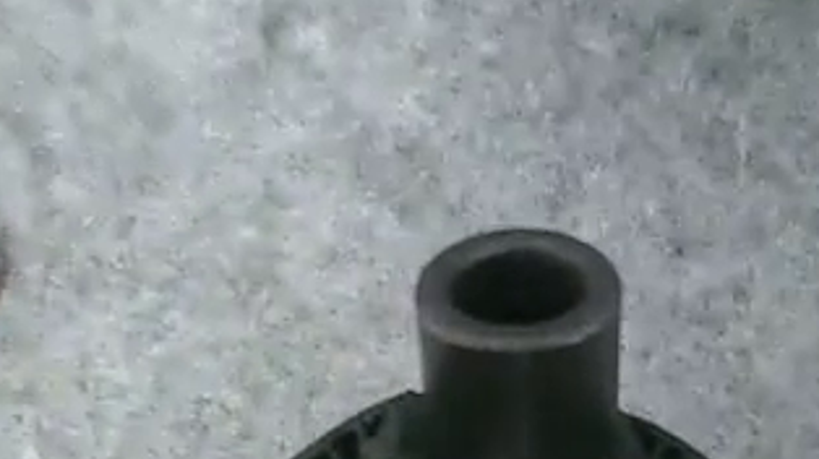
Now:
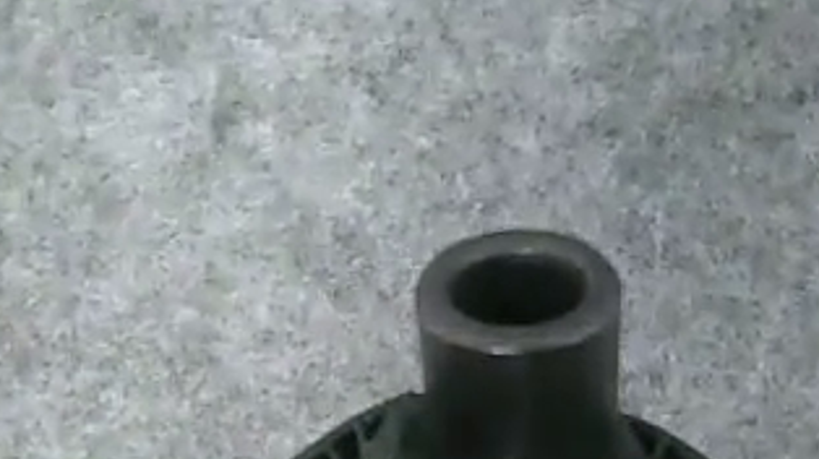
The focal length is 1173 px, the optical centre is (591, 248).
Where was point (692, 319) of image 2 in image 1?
[778, 232]
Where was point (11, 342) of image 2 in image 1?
[69, 264]
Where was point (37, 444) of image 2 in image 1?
[104, 366]
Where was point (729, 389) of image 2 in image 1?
[816, 305]
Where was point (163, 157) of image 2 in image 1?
[211, 66]
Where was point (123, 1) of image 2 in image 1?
out of view
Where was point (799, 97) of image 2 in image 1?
out of view
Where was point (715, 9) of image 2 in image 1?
out of view
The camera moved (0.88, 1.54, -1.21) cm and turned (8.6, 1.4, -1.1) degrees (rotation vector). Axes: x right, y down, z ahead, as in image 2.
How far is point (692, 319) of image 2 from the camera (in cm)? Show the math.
Same point in image 1: (778, 232)
Lens distortion: small
Corrected for the turn = (778, 232) rotated by (-8.6, -1.4, 1.1) degrees = (749, 412)
Parallax in y = 412 - 319 = 93 px
Pixels from centre = 412 - 248 = 164 px
Depth = (focal length · move down - pixels from centre · move ahead) / parallax = (1173 · 1.54 - 164 · (-1.21)) / 93 = (1806.42 - (-198.44)) / 93 = 2004.86 / 93 = 21.6 cm
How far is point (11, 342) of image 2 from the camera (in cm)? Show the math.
Same point in image 1: (69, 264)
Lens distortion: small
Corrected for the turn = (69, 264) rotated by (-8.6, -1.4, 1.1) degrees = (25, 432)
Parallax in y = 432 - 342 = 90 px
Pixels from centre = 432 - 248 = 184 px
Depth = (focal length · move down - pixels from centre · move ahead) / parallax = (1173 · 1.54 - 184 · (-1.21)) / 90 = (1806.42 - (-222.64)) / 90 = 2029.06 / 90 = 22.5 cm
